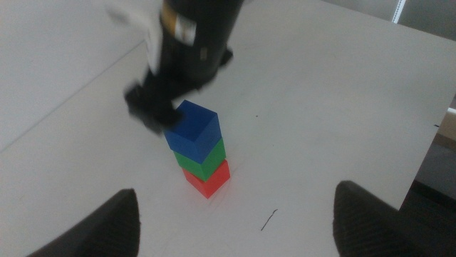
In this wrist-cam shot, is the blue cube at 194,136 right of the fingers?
no

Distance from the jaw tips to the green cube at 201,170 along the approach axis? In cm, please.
26.9 cm

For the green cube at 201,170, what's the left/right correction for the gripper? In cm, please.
left by 3.7 cm

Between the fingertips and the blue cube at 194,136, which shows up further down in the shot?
the fingertips

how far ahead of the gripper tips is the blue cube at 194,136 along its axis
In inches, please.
9.4 in

